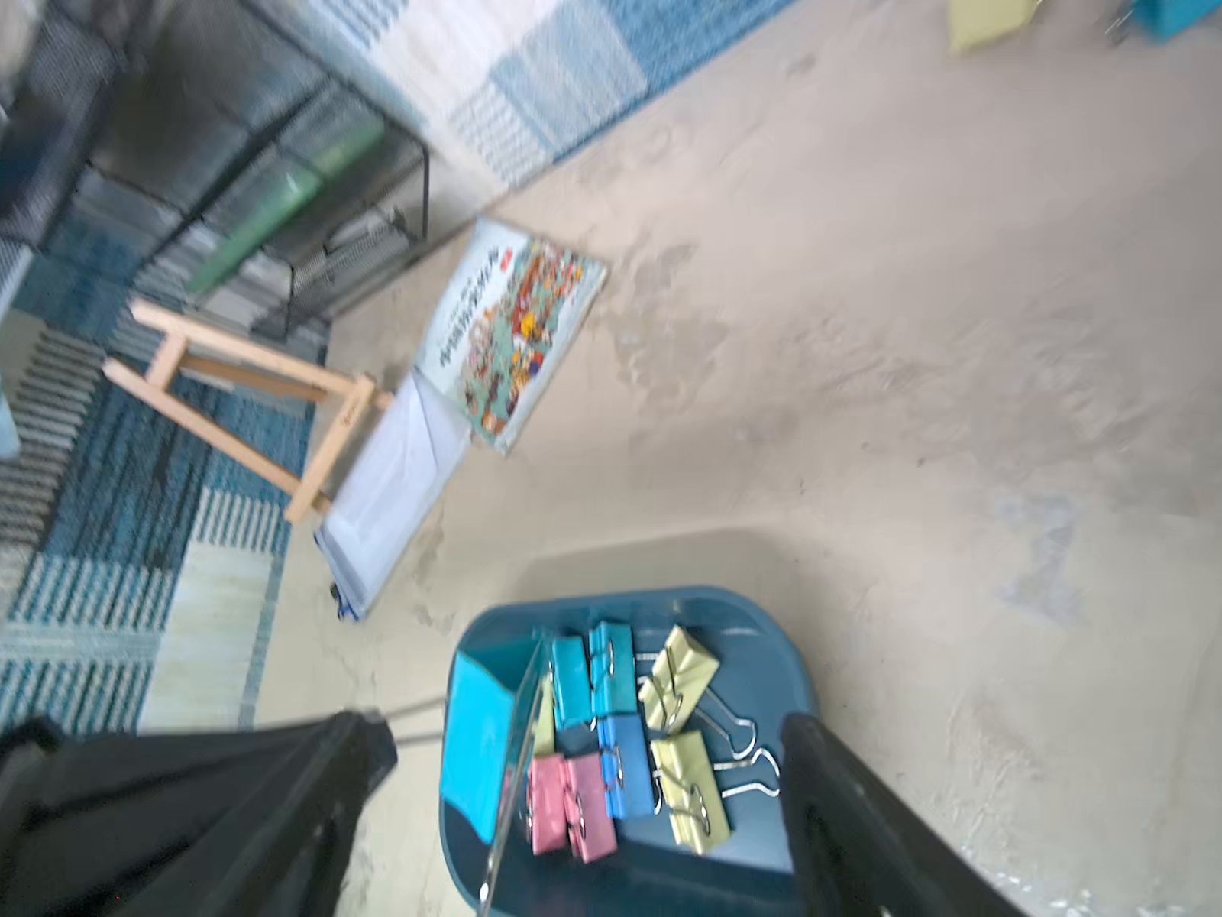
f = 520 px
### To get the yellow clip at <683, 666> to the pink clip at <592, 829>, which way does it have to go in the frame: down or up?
Down

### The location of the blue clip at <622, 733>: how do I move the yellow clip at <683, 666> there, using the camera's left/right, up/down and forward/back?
Left: 1.4 inches, down: 1.8 inches, forward: 0.6 inches

